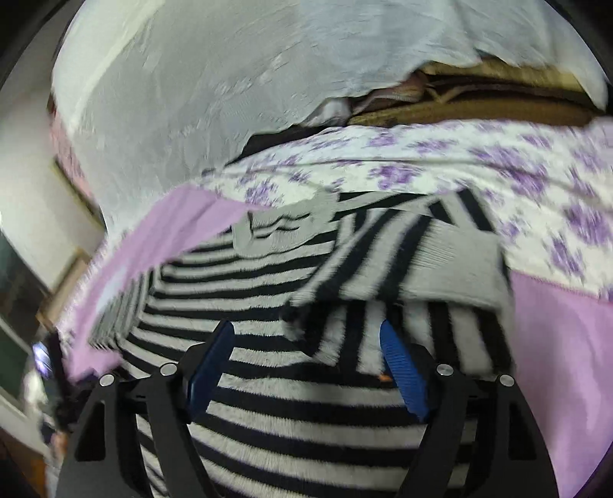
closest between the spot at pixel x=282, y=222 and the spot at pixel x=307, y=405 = The spot at pixel x=307, y=405.
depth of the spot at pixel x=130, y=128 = 21in.
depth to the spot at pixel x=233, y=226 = 12in.
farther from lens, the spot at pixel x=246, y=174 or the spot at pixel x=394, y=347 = The spot at pixel x=246, y=174.
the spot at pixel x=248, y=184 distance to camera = 15in.
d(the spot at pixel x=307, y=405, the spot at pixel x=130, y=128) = 36in.
